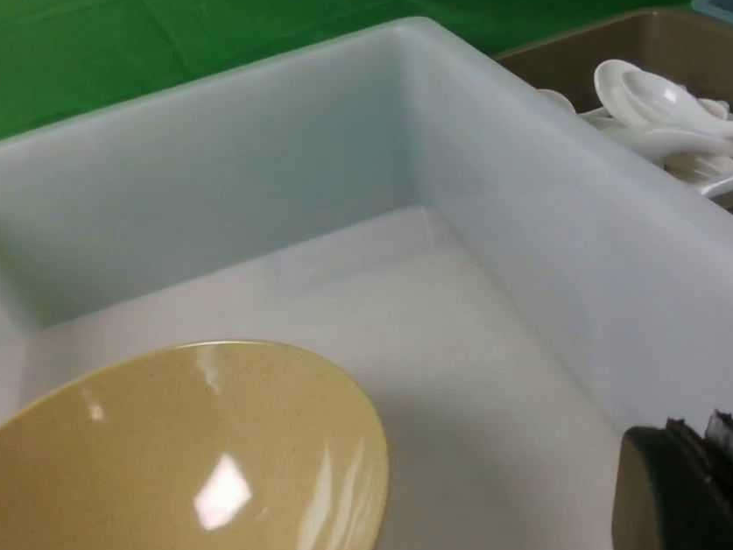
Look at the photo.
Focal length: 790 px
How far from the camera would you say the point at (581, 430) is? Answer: That's 42.1 cm.
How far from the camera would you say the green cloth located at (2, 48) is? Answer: That's 57.6 cm.
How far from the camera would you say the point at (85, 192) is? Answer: That's 58.0 cm.
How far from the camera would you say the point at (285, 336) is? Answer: That's 55.4 cm.
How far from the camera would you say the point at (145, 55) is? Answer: That's 60.4 cm.
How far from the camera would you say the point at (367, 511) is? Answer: That's 30.4 cm.
